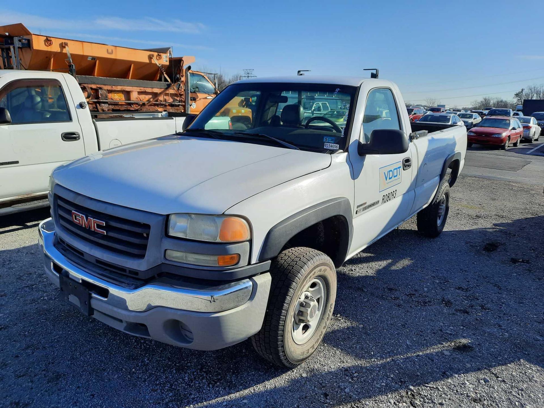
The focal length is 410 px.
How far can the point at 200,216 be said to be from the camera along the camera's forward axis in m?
2.13

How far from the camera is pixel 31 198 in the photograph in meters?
5.08

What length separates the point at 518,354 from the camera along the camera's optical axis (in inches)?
119

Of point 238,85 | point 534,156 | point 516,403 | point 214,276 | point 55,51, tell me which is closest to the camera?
point 214,276

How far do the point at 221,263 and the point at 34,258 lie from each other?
3092mm

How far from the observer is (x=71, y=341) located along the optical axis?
294cm

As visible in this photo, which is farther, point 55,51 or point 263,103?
point 55,51

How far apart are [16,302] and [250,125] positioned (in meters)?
2.49

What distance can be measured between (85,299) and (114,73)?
9.77 metres

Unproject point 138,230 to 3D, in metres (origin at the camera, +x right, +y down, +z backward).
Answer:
(-0.72, 0.14, -2.20)

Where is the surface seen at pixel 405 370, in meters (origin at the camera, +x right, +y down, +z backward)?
(0.91, 1.13, -2.78)

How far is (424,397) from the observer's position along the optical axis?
2.54 m

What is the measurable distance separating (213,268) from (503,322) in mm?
2727

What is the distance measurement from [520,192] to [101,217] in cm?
941

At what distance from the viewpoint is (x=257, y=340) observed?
98.3 inches

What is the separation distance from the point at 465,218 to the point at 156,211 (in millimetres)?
5927

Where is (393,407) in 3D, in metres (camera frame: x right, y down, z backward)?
(0.73, 1.22, -2.44)

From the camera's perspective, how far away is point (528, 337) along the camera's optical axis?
128 inches

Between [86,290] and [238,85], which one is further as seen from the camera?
[238,85]

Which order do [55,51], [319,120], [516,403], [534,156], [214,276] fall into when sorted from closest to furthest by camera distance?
[214,276]
[516,403]
[319,120]
[55,51]
[534,156]

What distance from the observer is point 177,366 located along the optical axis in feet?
8.99

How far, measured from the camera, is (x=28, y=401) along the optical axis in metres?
2.37

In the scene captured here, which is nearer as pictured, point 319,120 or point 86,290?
point 86,290
